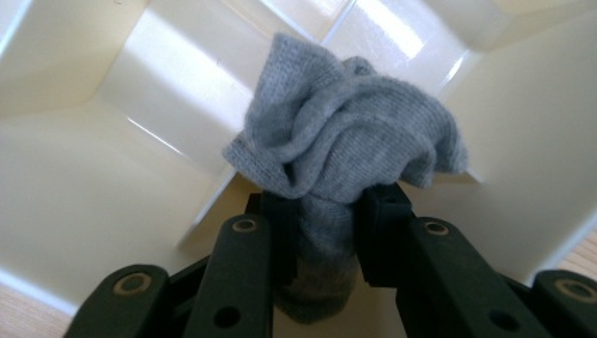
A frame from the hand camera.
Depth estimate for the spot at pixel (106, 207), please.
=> around 7.8 centimetres
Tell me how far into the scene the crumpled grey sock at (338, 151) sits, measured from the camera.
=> around 7.5 centimetres
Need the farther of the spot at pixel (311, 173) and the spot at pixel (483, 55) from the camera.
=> the spot at pixel (483, 55)
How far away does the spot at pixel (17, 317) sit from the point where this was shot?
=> around 14.1 centimetres
